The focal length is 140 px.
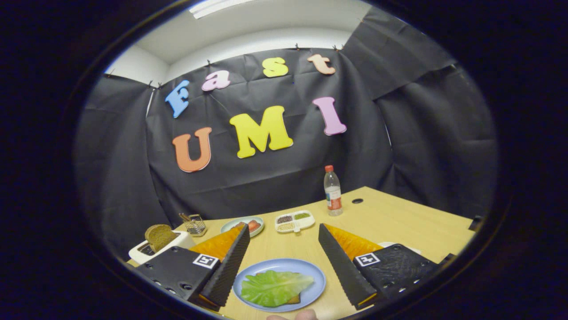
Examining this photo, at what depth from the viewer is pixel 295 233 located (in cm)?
46.2

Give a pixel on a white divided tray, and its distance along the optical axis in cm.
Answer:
(294, 221), 54.3 cm

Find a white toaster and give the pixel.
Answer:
(144,253)

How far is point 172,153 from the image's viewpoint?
2.508 ft

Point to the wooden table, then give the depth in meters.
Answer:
[399, 222], 0.308 meters

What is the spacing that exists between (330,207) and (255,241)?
32.8 centimetres

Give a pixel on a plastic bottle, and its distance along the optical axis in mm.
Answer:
(333,191), 513 mm

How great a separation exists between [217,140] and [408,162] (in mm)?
1307

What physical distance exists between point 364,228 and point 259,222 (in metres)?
0.453

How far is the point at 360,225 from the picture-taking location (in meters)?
0.394

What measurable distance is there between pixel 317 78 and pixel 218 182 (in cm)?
108.5

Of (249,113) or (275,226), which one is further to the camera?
(249,113)

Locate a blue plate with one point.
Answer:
(315, 275)

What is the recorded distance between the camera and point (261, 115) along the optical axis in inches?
34.12

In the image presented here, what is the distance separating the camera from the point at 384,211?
411 millimetres

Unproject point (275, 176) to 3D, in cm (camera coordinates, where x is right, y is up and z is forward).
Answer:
(-7.8, -9.7, 86.0)

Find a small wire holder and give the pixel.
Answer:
(194, 224)

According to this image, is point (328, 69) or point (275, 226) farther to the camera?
point (328, 69)

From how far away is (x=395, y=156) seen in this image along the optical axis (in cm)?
85.4

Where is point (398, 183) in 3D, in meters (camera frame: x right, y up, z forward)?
(0.857, -0.188, 0.849)

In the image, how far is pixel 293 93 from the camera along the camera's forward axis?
0.891 m

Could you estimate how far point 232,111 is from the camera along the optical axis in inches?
33.32
